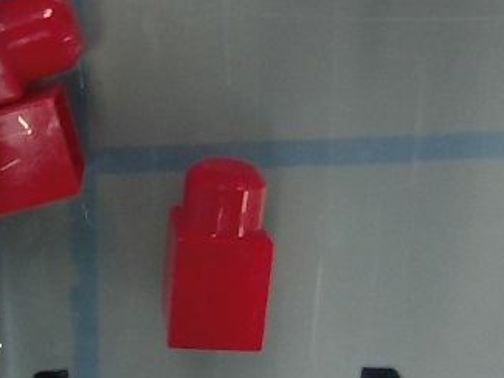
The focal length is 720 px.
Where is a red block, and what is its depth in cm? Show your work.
Position in the image: (220, 248)
Endpoints: (209, 348), (230, 160)
Span in the image = √((230 - 209)² + (348 - 160)²) = 189 px
True span ≈ 6.0 cm
Depth = focal length × true span / span in the image = 720 × 6.0 / 189 = 22.9 cm
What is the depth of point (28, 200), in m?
0.212
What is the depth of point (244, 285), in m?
0.223
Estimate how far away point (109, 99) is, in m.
0.247
